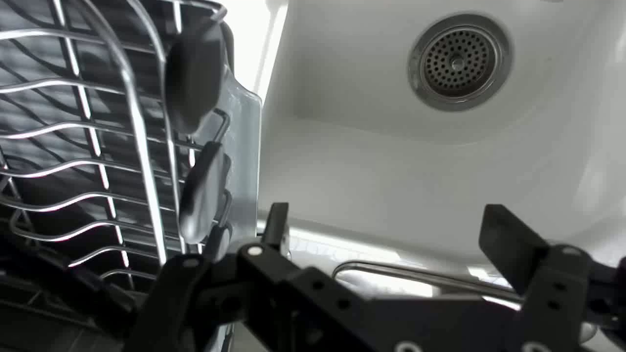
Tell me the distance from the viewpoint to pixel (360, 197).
38.7 centimeters
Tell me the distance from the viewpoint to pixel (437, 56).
41.7 centimeters
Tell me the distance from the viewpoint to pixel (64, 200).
26.6 centimeters
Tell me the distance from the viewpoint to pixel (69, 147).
23.7 centimeters
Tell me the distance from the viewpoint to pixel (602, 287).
11.1 centimeters
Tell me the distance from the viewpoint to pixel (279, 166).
40.0 centimeters
